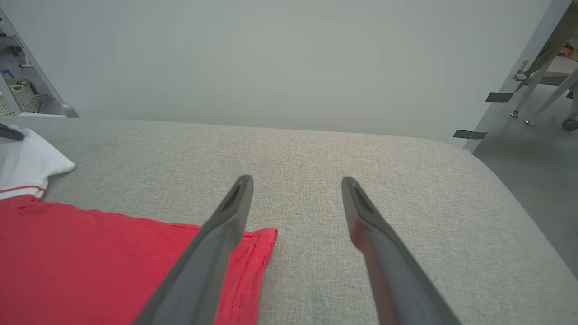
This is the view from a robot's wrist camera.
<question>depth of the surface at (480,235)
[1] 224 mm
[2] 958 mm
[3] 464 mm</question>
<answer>1</answer>
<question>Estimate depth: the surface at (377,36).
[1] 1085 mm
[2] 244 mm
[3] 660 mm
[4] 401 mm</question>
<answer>4</answer>
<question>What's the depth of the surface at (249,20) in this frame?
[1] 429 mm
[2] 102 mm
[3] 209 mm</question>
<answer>1</answer>
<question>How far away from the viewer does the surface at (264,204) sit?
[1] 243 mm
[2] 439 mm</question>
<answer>1</answer>
